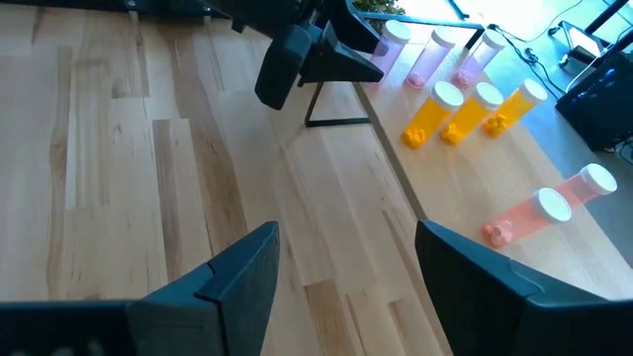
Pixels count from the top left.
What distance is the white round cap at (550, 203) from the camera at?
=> ~23.1 centimetres
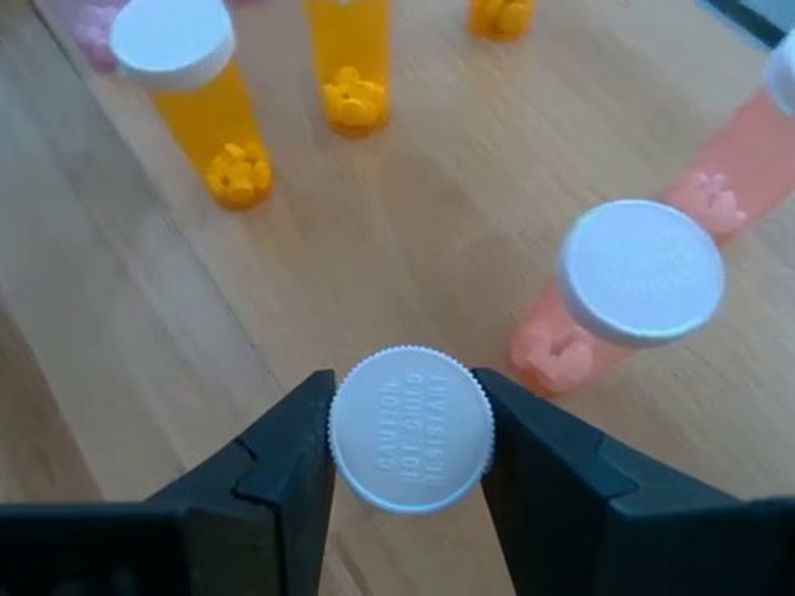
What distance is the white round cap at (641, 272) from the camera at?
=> ~9.3 centimetres
